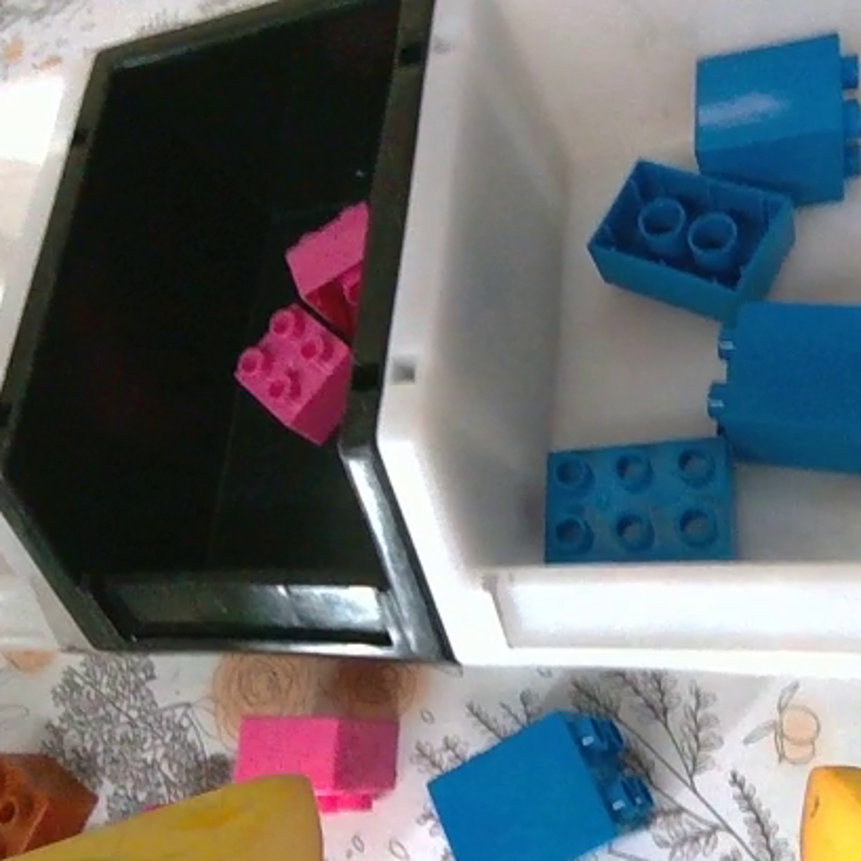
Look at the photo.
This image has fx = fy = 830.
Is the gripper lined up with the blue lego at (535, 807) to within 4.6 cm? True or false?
false

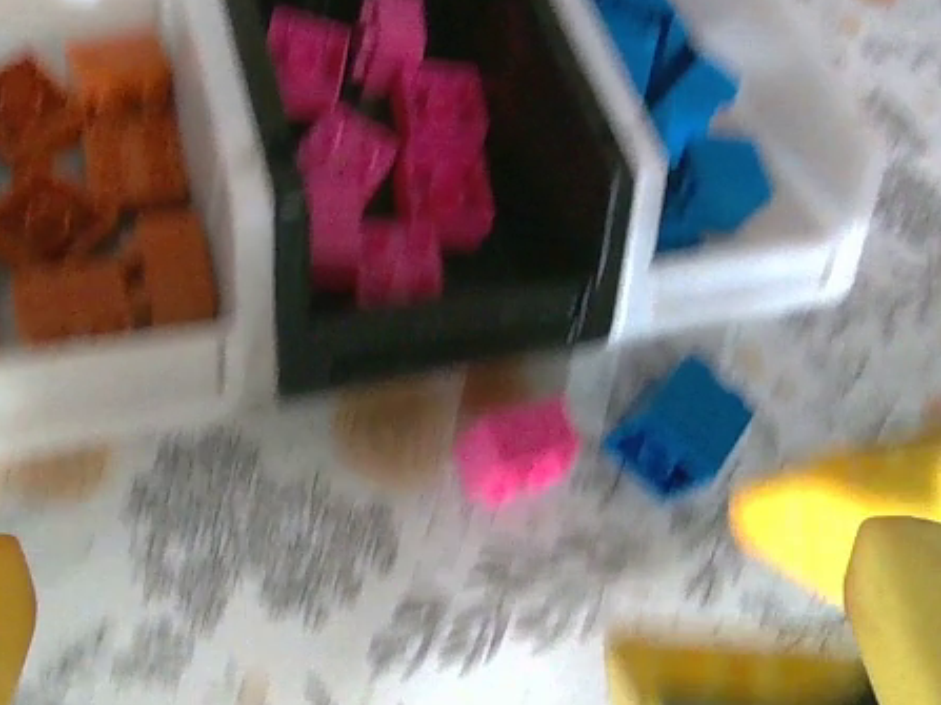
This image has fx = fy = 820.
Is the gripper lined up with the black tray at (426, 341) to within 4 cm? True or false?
false

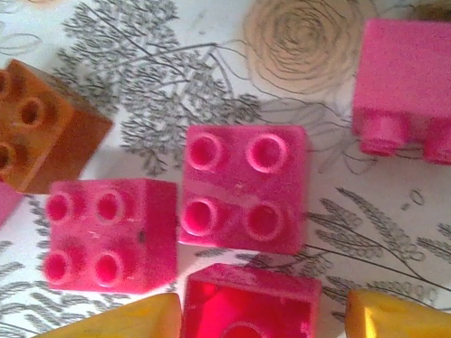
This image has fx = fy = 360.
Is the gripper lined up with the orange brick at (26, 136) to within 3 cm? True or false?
false

